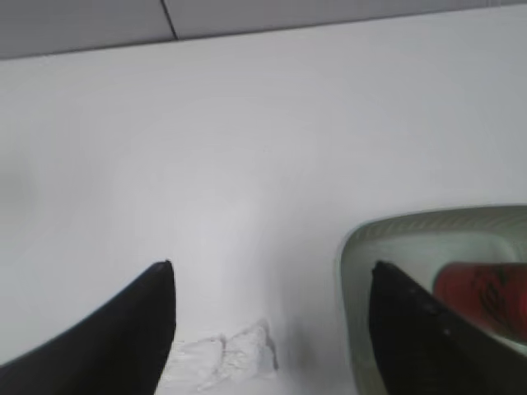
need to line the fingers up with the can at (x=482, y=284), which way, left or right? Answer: right
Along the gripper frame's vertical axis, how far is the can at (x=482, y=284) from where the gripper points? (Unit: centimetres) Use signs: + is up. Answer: -11.6
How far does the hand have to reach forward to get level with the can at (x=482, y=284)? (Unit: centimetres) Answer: 17.9
